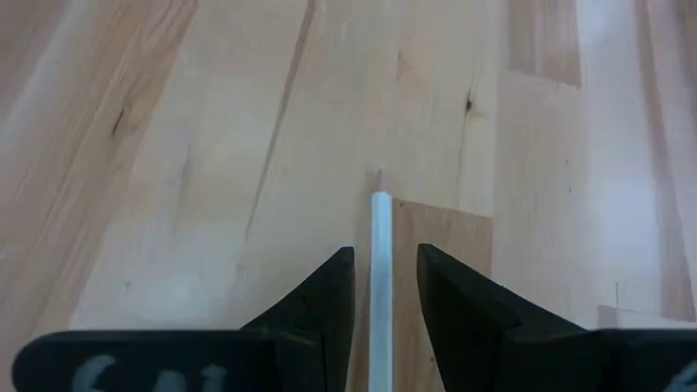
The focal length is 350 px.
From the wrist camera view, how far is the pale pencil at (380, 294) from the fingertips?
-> 15 mm
